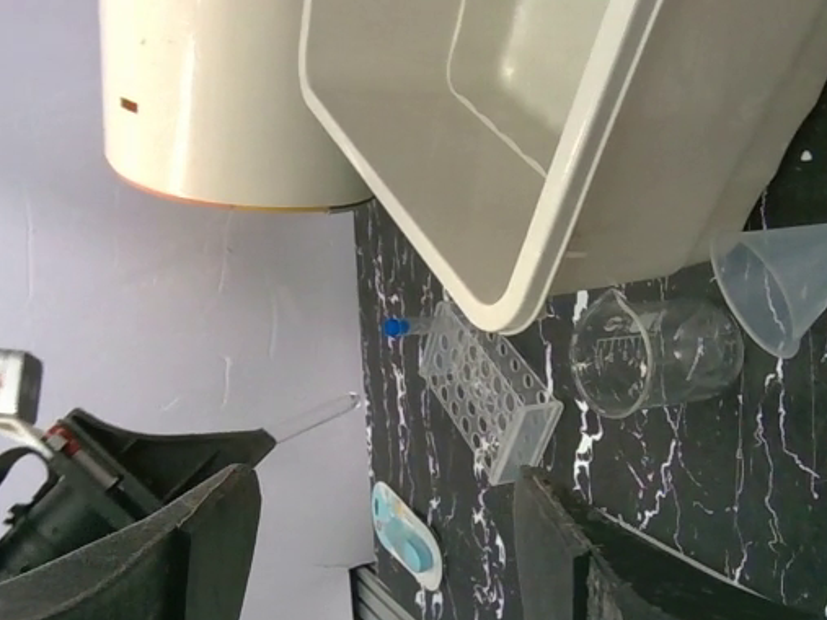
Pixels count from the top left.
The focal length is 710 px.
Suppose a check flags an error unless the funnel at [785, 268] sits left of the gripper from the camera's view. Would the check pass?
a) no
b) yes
a)
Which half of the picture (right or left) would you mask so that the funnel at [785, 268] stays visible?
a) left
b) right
a)
